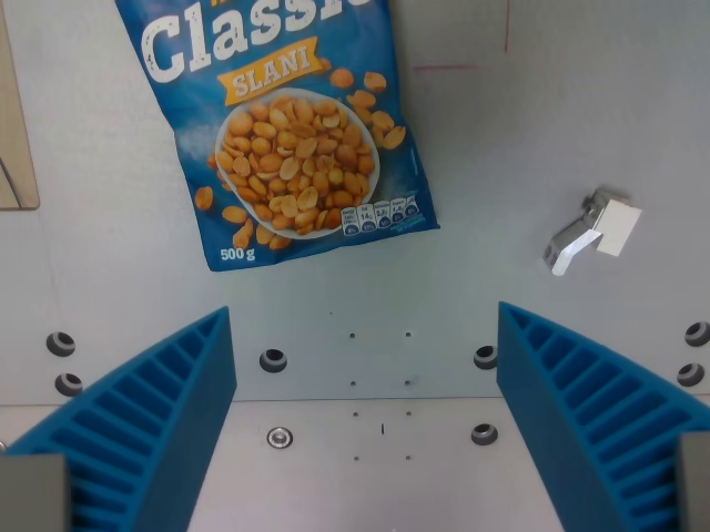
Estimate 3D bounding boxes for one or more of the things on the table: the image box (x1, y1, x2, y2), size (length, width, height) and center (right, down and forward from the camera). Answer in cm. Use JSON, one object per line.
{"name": "metal latch", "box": [542, 188, 641, 276], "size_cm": [5.6, 3.1, 1.9], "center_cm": [13.6, -1.7, 39.0]}

